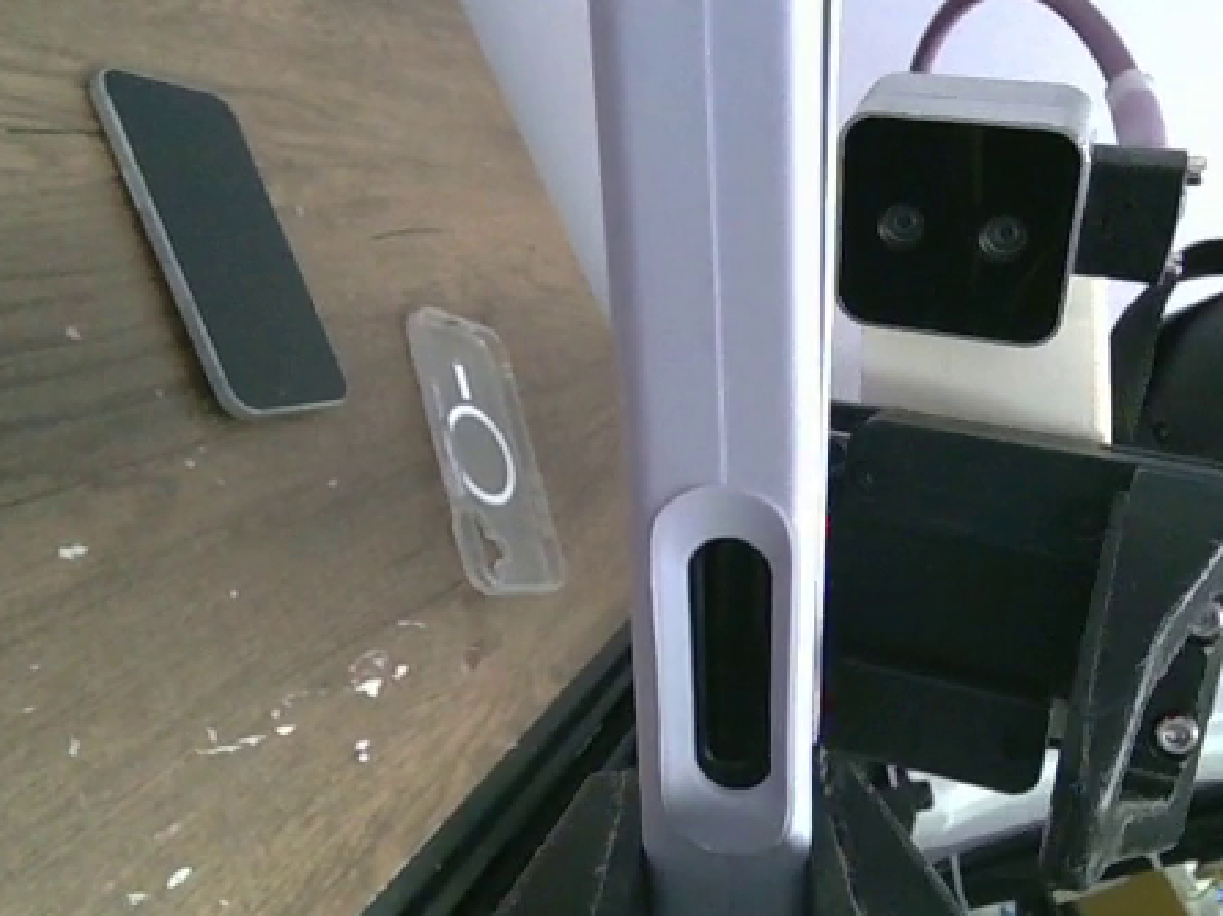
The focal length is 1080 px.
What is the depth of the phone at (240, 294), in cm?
43.8
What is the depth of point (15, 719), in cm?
29.6
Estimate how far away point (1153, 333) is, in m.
0.268
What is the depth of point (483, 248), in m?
0.646
